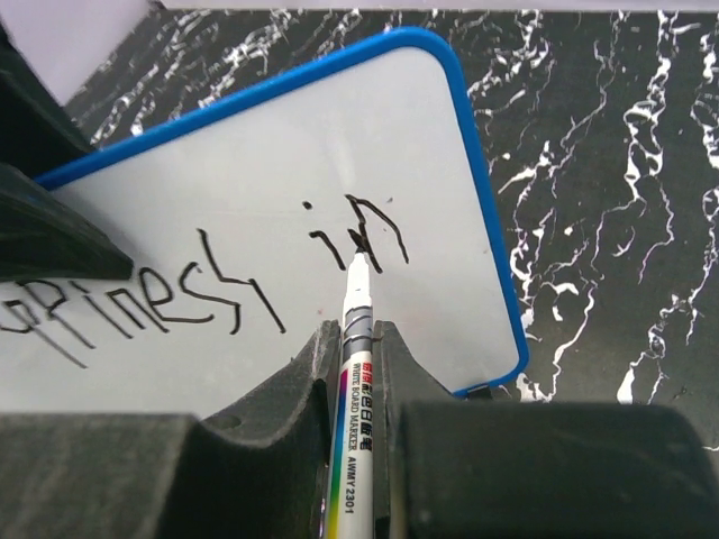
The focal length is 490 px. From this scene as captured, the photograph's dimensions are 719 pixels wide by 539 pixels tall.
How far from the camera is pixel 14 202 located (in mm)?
161

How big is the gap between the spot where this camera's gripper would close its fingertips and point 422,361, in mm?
132

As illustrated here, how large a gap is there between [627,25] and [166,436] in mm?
536

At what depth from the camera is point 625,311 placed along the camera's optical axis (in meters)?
0.308

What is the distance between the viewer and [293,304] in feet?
0.782

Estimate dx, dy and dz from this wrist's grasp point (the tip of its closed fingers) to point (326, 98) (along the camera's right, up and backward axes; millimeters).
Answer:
(-11, 81, -27)

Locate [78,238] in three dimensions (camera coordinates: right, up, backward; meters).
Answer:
(-0.101, 0.011, -0.180)

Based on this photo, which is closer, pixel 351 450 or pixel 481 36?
pixel 351 450

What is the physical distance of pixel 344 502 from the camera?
0.089 meters

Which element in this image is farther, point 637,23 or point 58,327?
point 637,23

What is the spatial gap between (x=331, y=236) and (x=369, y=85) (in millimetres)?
67

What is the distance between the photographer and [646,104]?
385mm

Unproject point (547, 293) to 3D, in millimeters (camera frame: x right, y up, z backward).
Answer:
(131, -17, -331)

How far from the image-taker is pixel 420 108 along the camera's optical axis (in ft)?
0.596

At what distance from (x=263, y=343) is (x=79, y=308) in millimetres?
86

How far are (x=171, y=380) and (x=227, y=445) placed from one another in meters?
0.248

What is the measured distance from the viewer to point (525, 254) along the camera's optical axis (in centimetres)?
35.2

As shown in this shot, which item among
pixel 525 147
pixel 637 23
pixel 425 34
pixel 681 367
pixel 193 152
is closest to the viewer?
pixel 425 34

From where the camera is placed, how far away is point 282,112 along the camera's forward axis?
7.03 inches

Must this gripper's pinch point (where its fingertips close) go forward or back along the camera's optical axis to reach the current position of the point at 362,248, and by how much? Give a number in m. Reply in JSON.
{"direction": "forward", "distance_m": 0.071}

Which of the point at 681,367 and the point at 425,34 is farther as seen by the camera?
the point at 681,367

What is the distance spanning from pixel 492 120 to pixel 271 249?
11.47 inches

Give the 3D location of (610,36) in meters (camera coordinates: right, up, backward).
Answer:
(0.232, 0.215, -0.436)

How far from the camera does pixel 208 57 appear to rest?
0.639 meters

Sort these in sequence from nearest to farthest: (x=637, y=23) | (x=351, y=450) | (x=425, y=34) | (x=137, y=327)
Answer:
(x=351, y=450)
(x=425, y=34)
(x=137, y=327)
(x=637, y=23)

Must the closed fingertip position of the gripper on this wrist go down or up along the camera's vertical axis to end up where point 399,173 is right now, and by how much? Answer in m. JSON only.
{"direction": "up", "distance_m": 0.058}

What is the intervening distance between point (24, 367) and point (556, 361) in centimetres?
30.1
